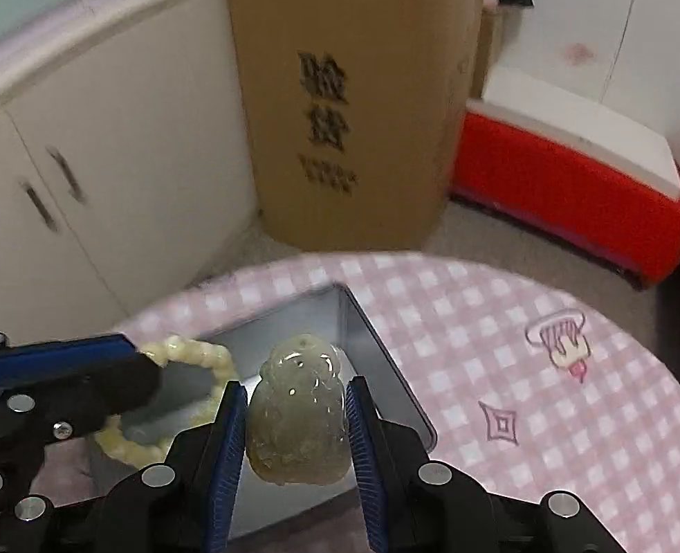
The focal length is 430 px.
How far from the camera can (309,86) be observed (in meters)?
0.810

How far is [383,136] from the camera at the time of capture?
827mm

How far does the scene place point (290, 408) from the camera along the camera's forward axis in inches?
4.33

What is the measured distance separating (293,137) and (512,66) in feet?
2.736

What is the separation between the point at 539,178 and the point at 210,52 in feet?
2.974

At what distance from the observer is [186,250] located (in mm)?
989

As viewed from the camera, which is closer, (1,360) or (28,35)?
(1,360)

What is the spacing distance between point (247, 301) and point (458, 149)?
41.34 inches

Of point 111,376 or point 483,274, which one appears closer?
point 111,376

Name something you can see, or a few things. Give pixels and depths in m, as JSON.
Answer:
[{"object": "pink checked cloth", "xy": [541, 421], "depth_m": 0.233}, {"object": "tall cardboard box", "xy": [355, 87], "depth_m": 0.766}, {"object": "carved greenish jade pendant", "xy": [297, 410], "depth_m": 0.110}, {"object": "red stool", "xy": [568, 185], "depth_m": 1.057}, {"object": "tin", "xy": [369, 331], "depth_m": 0.195}]

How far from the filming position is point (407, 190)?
2.990 feet

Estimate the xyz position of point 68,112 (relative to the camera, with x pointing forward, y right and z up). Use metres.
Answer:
(0.541, -0.420, 0.268)

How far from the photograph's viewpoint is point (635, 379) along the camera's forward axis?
0.809 feet

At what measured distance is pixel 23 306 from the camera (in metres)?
0.587

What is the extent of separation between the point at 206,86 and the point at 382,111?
14.52 inches

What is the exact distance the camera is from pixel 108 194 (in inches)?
27.33

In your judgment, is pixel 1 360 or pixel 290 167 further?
pixel 290 167

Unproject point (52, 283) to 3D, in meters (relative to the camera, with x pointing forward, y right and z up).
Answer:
(0.640, -0.509, -0.008)
